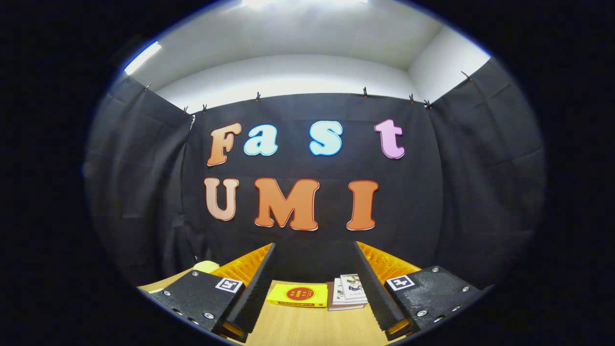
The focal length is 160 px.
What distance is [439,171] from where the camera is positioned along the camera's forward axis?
0.737 metres

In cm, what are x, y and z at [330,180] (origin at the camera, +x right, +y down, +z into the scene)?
(12.0, 4.4, 84.2)

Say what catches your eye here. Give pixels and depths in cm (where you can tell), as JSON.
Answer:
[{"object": "wooden table", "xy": [309, 329]}, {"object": "black cloth wall", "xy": [309, 251], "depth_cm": 78.2}]

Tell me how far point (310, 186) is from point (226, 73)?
2022 millimetres

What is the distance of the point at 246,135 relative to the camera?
1015 mm

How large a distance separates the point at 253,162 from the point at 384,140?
800mm

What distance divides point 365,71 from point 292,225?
1.684 m

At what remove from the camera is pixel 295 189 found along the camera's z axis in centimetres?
86.3

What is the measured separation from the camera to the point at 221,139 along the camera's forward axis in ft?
3.470

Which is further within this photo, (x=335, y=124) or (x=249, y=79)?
(x=249, y=79)

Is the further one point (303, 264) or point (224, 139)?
point (224, 139)

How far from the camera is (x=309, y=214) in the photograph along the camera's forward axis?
2.694 feet

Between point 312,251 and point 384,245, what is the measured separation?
1.330 ft

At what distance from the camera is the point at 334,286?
1.921ft

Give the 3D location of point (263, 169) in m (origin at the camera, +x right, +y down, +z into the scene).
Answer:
(-0.263, -0.028, 0.930)

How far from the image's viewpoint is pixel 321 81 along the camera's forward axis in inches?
48.16

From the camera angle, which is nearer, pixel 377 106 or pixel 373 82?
pixel 377 106

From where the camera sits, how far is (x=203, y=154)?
1.073m
